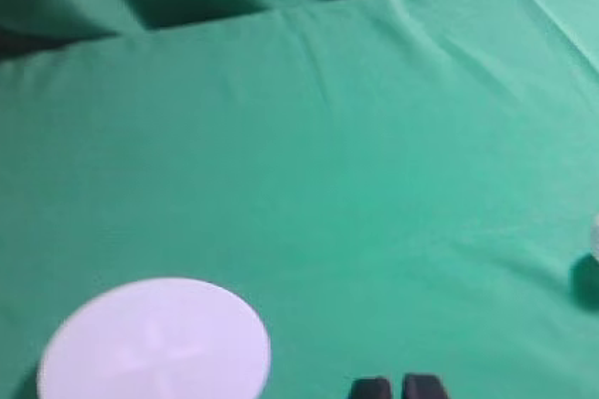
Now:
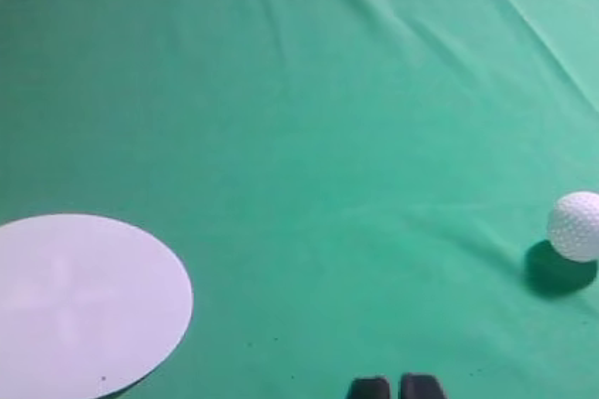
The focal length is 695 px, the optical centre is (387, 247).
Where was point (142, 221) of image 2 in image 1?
[216, 276]
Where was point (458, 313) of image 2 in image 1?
[509, 336]
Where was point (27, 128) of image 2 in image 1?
[108, 199]
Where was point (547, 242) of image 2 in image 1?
[591, 256]
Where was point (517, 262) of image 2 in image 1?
[563, 278]
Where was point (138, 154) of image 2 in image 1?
[206, 213]
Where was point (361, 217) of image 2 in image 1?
[412, 250]
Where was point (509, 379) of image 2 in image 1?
[561, 397]
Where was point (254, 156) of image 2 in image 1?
[309, 201]
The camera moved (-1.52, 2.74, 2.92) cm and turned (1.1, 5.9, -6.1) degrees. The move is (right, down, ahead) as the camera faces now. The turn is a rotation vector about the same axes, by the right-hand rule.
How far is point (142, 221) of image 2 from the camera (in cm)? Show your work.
In image 1: (216, 276)
Lens distortion: small
Without the rotation = (216, 276) rotated by (-1.1, -5.9, 6.1) degrees = (135, 268)
Parallax in y = 268 - 221 = 47 px
Pixels from centre = 268 - 247 = 21 px
Depth = (focal length · move down - pixels from centre · move ahead) / parallax = (695 · 2.74 - 21 · 2.92) / 47 = (1904.3 - 61.32) / 47 = 1842.98 / 47 = 39.2 cm
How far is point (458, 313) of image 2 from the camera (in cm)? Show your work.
In image 1: (509, 336)
Lens distortion: small
Without the rotation = (509, 336) rotated by (-1.1, -5.9, 6.1) degrees = (426, 357)
Parallax in y = 357 - 313 = 44 px
Pixels from centre = 357 - 247 = 110 px
Depth = (focal length · move down - pixels from centre · move ahead) / parallax = (695 · 2.74 - 110 · 2.92) / 44 = (1904.3 - 321.2) / 44 = 1583.1 / 44 = 36.0 cm
